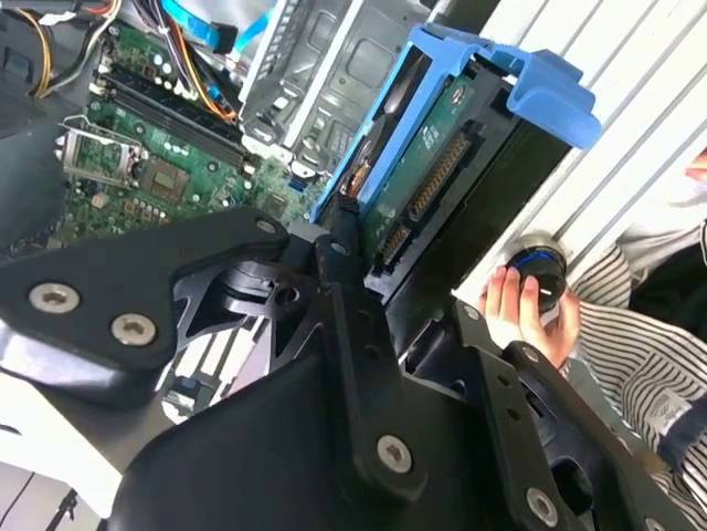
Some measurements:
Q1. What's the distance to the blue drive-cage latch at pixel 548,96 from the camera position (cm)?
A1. 9.6 centimetres

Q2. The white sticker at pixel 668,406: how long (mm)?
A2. 57 millimetres

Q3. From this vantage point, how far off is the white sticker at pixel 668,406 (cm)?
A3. 61.4 centimetres

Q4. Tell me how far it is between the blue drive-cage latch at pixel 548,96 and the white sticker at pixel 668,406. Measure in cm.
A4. 70.1 centimetres

